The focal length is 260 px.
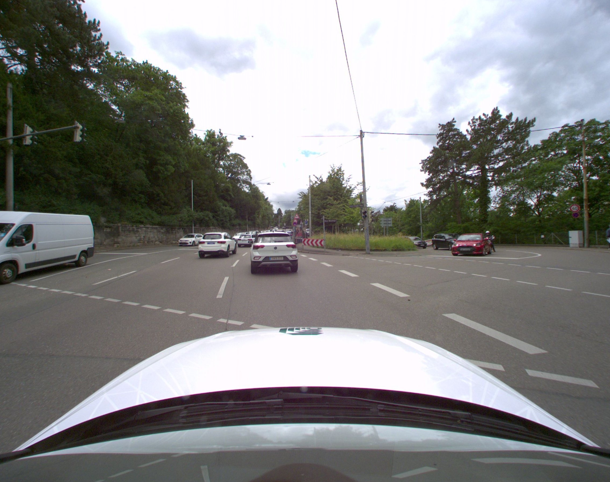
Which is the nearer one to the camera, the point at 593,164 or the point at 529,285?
the point at 529,285

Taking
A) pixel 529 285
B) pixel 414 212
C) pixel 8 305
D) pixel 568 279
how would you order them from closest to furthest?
pixel 8 305 < pixel 529 285 < pixel 568 279 < pixel 414 212

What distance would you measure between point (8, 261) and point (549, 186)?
3879 centimetres

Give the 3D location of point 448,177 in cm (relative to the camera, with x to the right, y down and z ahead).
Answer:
(1962, -863, 3585)

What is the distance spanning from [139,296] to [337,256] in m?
12.2

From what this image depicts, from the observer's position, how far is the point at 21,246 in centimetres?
867

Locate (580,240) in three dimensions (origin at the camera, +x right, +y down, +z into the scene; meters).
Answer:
(21.62, -0.11, 21.15)

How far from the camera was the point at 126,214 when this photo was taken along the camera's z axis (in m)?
24.9

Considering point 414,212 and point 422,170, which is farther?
point 414,212

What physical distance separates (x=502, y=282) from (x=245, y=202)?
5526cm

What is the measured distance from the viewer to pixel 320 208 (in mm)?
37556

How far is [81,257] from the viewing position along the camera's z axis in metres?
12.0

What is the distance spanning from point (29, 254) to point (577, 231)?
111ft

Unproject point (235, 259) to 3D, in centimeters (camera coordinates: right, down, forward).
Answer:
(-404, 106, 1505)

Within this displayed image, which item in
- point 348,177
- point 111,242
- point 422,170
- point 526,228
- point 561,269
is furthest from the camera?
point 348,177

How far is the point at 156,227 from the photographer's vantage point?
96.2 ft

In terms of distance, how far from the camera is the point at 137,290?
714cm

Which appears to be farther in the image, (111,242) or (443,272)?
(111,242)

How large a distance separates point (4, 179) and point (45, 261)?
1406cm

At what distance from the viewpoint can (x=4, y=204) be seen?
13.7 m

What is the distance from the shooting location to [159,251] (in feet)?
69.3

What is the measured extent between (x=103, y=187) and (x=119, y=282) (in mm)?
19508

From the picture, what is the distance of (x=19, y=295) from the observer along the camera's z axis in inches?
264
